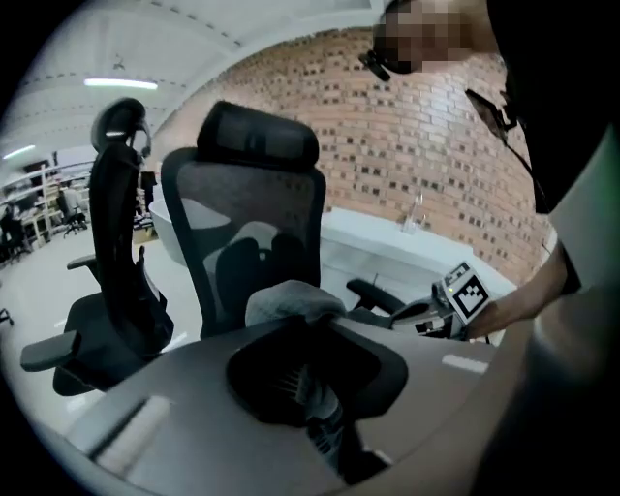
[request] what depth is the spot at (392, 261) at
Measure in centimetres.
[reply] 52.9
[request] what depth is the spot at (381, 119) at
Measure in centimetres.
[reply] 71.8
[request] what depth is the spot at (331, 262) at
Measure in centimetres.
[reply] 64.7
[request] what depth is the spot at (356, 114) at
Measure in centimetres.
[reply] 77.0
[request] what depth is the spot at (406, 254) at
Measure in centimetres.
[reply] 49.6
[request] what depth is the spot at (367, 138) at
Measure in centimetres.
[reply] 79.9
